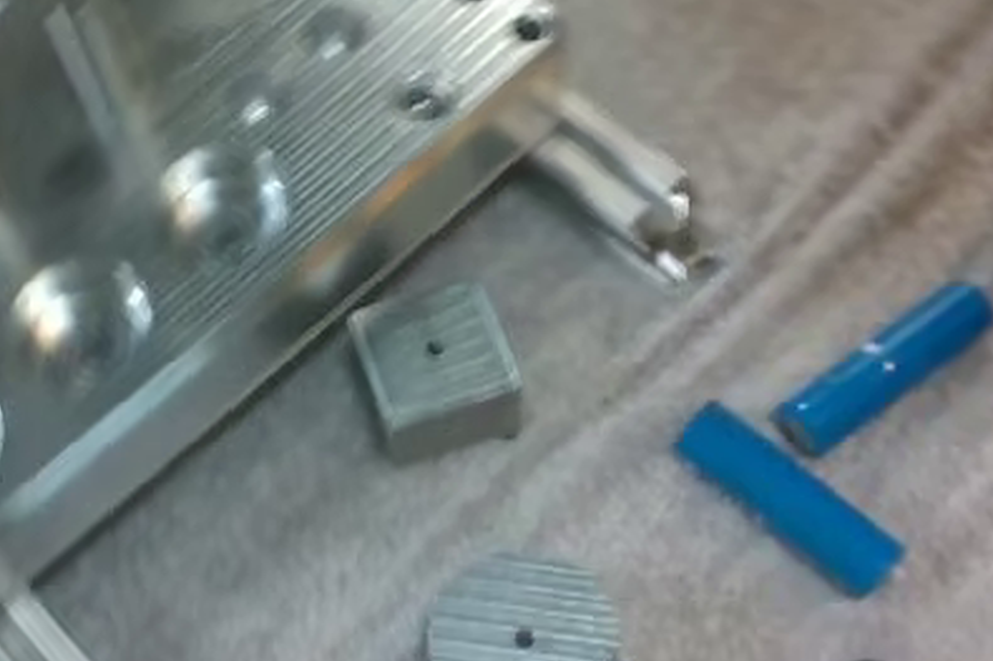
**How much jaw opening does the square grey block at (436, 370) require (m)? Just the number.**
0.042

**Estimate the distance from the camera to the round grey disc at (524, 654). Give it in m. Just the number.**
0.394

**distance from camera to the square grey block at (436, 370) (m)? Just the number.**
0.430

